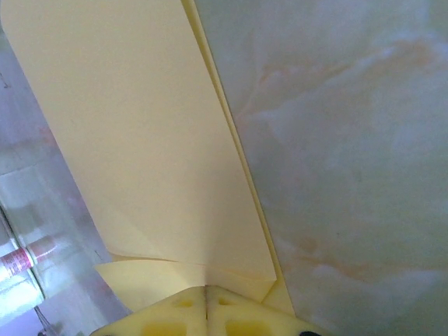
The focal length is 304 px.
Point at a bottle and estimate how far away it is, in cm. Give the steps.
Pixel: (16, 262)
Endpoints: (17, 249), (28, 269)
Size in the image = sqrt((28 - 17)^2 + (269 - 249)^2) = 23 px
Real size: about 2.9 cm
Distance = focal length * real size / size in the image = 304 * 2.9 / 23 = 38.3 cm
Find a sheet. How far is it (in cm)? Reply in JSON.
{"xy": [130, 136], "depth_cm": 9.3}
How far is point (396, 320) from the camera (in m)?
0.053
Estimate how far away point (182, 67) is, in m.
0.067
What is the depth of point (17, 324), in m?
0.679
